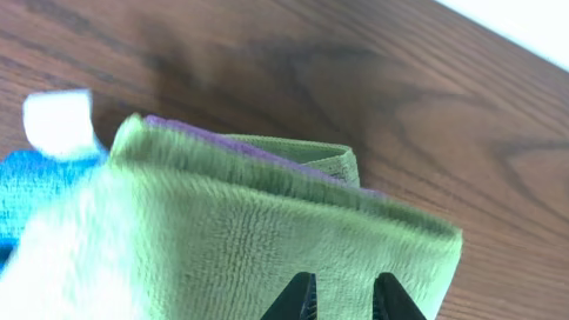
Prompt: Would the hand remain short of the blue cloth at 26,182 following a 3.5 inches forward move along its axis? Format: JSON
Response: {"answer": false}

Prompt: Horizontal and vertical move so the jaws point at the blue cloth at 26,182, in inches? Format: JSON Use signs: + is right and up.
Response: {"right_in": -4.4, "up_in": 0.1}

Prompt: Lateral shift needed to align the end effector with the loosely green microfibre cloth at 154,265, in inches? Format: JSON Count right as positive.
Response: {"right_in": -2.3}

Prompt: Is the loosely green microfibre cloth at 154,265 beyond where the jaws end up after a 0.48 inches advance along their pointing direction? Format: JSON
Response: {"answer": true}

